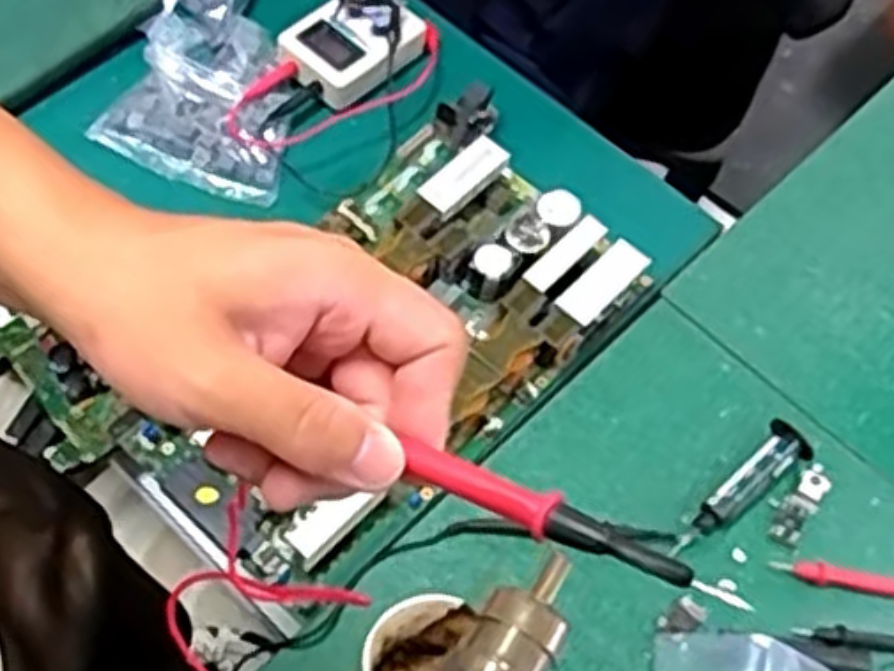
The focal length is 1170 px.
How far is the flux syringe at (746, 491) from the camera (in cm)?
72.1
